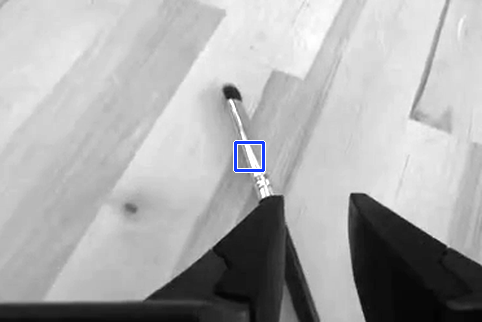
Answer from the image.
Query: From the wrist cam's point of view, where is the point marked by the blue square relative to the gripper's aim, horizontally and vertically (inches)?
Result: left: 1 in, up: 0 in
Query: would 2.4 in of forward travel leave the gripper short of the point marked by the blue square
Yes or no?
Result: no
